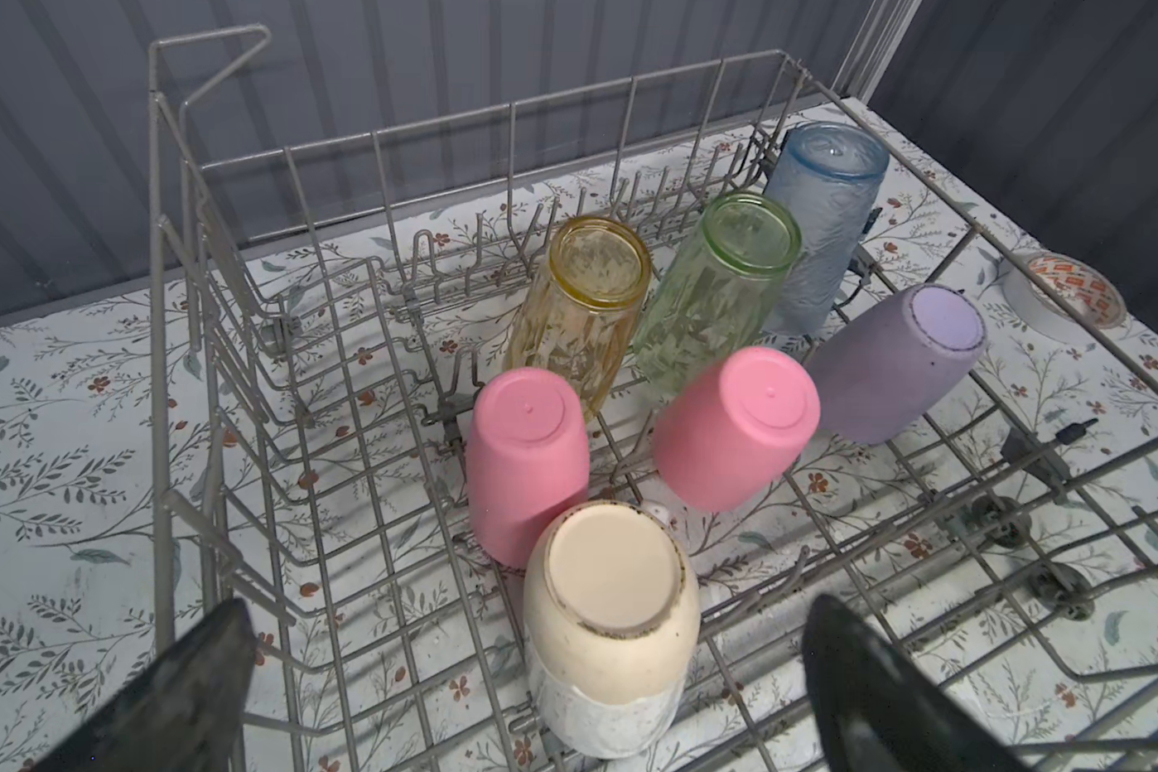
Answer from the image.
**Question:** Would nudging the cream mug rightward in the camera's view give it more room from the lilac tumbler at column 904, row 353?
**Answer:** No.

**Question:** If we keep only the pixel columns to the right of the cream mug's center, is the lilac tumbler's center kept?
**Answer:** Yes.

